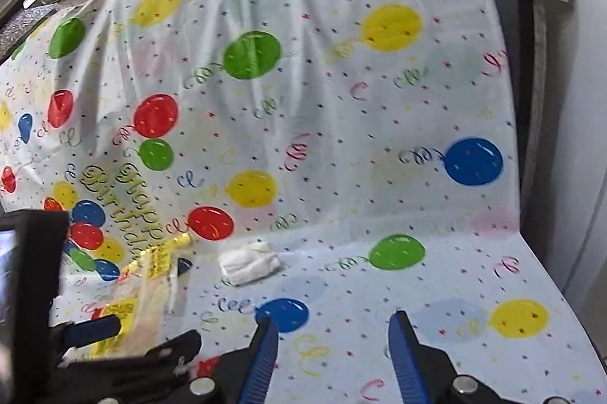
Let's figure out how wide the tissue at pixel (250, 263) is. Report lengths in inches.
2.1 inches
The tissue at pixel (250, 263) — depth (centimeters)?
29.0 centimeters
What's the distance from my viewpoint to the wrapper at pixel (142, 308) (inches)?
10.5 inches
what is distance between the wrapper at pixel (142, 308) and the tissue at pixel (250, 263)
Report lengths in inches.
4.6 inches
